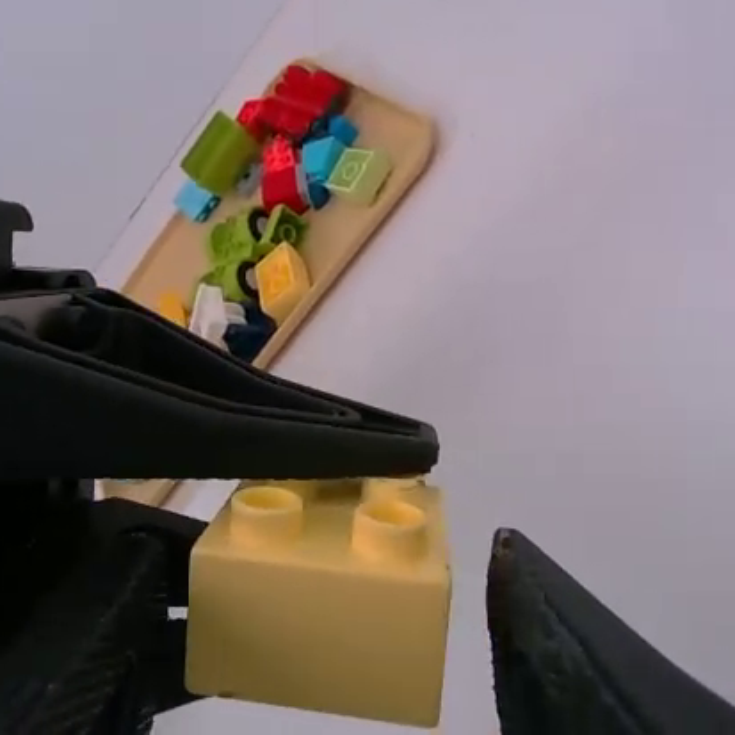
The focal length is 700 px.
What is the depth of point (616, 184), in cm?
35.3
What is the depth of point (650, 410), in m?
0.291
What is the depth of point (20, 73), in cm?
68.6
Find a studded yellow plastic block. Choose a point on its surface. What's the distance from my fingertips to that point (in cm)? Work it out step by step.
Where the fingertips would meet: pixel (324, 571), depth ≈ 9.5 cm
Studded yellow plastic block: pixel (317, 620), depth ≈ 8.5 cm
Forward = object depth − fingertip depth = 8.5 − 9.5 = -1.0 cm
Right of the fingertips ≈ -0.1 cm
Down from the fingertips ≈ 0.2 cm
Distance = √(forward² + right² + down²) = √((-1.0)² + (-0.1)² + 0.2²) = 1.0 cm
